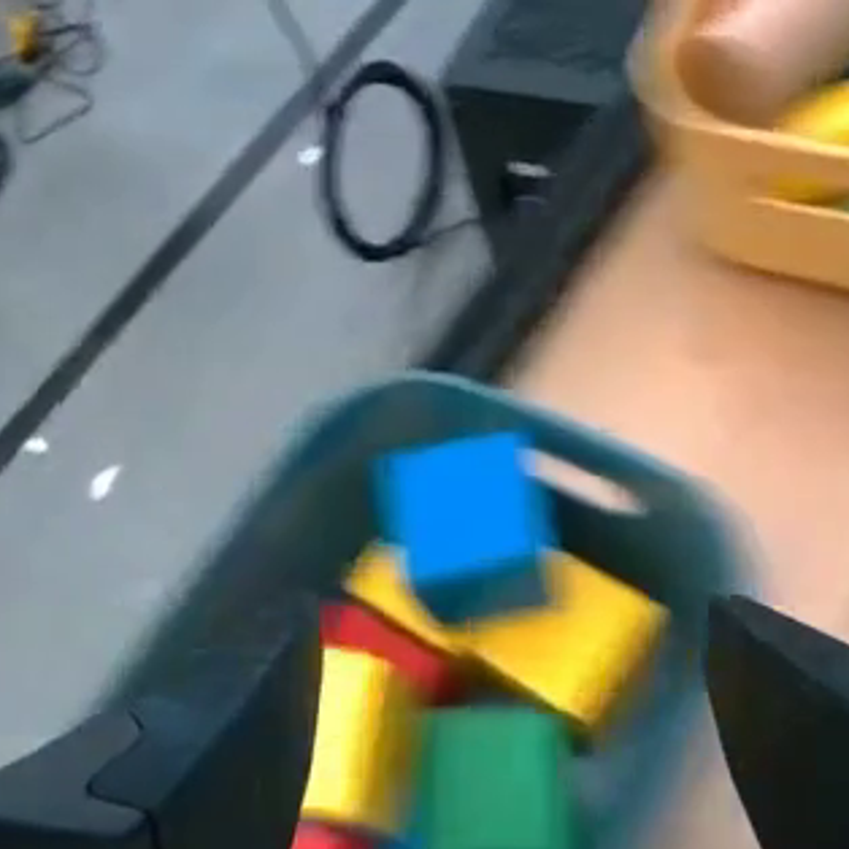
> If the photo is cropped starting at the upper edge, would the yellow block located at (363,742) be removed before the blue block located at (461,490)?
no
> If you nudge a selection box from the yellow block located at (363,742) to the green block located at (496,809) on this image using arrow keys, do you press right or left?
right
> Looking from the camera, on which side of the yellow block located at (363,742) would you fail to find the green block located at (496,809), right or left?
left
